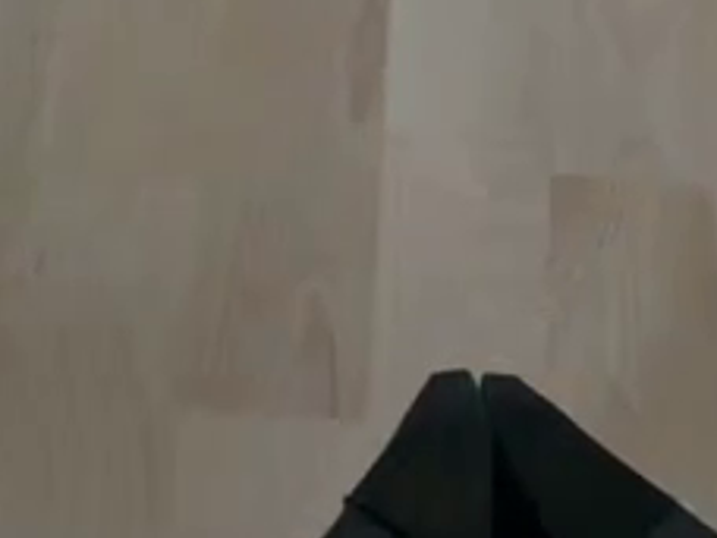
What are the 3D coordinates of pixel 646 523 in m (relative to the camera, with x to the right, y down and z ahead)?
(0.020, 0.018, 0.071)

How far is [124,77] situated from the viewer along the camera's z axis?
257mm

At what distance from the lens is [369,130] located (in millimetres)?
255

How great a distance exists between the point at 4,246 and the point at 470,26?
0.427 feet

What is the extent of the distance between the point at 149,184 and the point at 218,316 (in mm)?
38

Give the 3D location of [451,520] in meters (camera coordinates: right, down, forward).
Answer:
(0.007, 0.018, 0.072)

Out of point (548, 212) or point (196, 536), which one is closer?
point (196, 536)

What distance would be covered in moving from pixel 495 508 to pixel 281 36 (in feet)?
0.674

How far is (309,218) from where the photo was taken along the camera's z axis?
245mm

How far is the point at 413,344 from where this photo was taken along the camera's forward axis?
234 millimetres

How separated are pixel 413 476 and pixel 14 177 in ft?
0.618

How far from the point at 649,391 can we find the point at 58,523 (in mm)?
132

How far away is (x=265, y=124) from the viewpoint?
25.4 centimetres

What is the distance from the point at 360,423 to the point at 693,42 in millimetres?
140

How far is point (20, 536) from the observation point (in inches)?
8.35

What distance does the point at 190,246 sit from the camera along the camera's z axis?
240 millimetres

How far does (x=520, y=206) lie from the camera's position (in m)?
0.249

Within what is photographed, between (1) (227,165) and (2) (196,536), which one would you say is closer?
(2) (196,536)

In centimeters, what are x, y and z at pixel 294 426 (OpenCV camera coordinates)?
(-1.4, 3.4, 22.4)

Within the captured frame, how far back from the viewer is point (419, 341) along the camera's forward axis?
234mm
